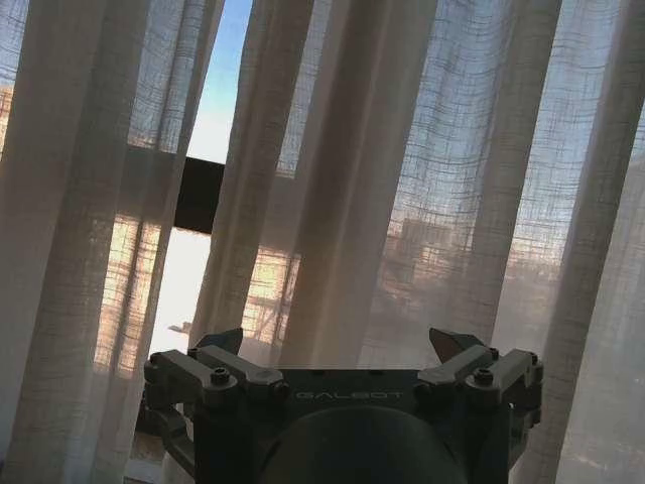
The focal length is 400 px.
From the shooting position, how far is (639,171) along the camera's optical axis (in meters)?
3.138

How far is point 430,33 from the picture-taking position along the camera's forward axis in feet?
11.400

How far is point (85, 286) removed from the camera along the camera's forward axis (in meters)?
3.533

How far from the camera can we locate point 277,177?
3462 millimetres

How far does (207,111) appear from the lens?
12.462ft

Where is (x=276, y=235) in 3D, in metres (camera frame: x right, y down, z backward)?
(-0.361, -0.082, -3.469)

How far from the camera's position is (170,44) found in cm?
361.2

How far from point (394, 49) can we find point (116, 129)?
8.470ft

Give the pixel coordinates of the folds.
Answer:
(343, 182)

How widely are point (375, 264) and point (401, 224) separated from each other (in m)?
0.419

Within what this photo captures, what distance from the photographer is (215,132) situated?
3795 millimetres

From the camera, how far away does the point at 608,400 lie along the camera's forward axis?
3.085 meters

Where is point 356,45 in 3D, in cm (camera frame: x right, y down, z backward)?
(33.7, -174.3, -343.3)

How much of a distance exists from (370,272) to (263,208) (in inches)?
42.96

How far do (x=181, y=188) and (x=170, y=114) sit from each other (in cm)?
68.3
